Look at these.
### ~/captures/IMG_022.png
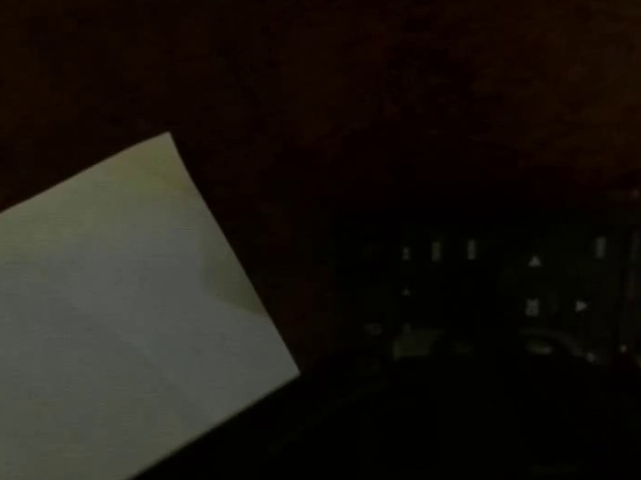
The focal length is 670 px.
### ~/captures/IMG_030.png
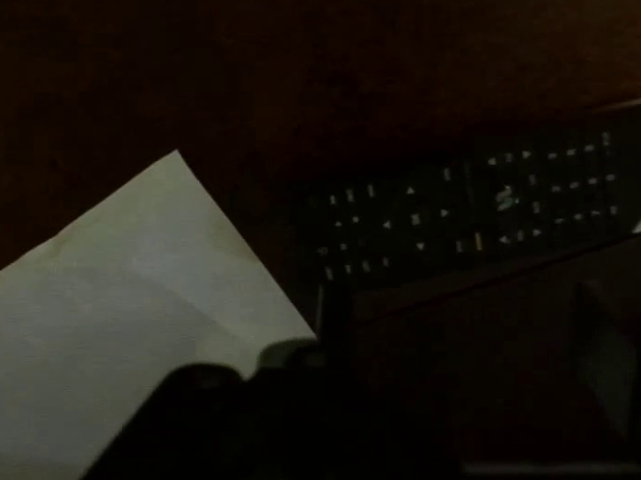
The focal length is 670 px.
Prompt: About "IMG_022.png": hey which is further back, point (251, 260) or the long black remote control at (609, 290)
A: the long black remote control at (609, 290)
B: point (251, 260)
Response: B

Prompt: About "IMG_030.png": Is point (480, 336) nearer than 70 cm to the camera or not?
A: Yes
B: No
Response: A

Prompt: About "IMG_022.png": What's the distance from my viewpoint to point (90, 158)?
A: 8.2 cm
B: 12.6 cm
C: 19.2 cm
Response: C

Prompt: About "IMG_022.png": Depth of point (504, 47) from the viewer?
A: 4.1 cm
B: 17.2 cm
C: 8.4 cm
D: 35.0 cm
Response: B

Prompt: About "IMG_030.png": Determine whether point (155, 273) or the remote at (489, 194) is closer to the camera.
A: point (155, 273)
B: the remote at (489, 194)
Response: B

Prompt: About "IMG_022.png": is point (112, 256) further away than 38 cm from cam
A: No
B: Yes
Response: A

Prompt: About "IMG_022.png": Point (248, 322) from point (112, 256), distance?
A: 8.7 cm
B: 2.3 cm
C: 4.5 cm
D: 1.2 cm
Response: C

